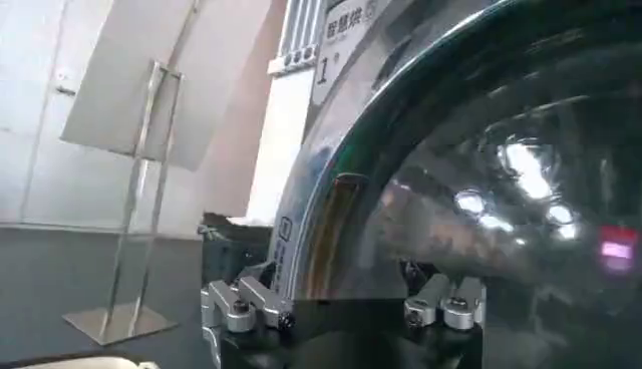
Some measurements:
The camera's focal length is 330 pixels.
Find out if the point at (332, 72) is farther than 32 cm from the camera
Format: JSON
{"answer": true}
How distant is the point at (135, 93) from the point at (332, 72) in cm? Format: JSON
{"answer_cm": 113.5}
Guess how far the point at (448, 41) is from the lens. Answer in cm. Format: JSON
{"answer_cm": 23.7}
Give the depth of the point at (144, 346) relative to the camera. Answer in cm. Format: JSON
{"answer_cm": 115.8}
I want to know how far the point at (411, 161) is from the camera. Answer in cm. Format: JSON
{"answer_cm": 31.3}
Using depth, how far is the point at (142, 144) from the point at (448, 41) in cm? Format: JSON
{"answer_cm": 132.8}
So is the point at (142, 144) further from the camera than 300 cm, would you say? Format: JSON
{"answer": false}
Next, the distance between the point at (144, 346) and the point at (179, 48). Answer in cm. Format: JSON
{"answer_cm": 112.5}
